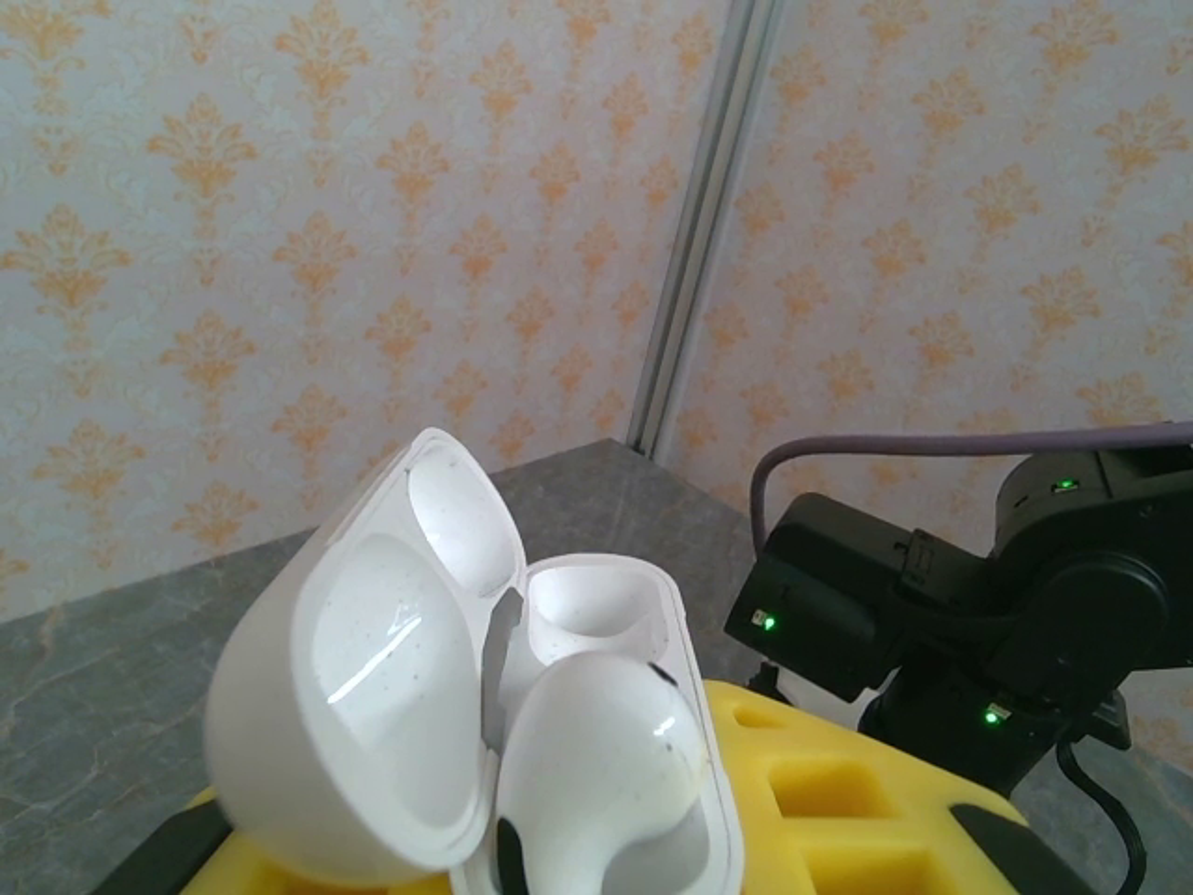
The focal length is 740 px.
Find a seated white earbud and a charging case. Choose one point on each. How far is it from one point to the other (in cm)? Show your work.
Seated white earbud: at (606, 756), depth ≈ 5.0 cm
Charging case: at (349, 759), depth ≈ 4.8 cm
Offset in the image plane ≈ 1.7 cm
Depth offset = 5.0 - 4.8 = 0.2 cm
Straight-line distance = √(offset in the image plane² + depth offset²) = √(1.7² + 0.2²) = 1.7 cm
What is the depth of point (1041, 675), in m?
0.234
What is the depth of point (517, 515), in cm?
66.4
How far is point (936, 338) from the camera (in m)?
0.650
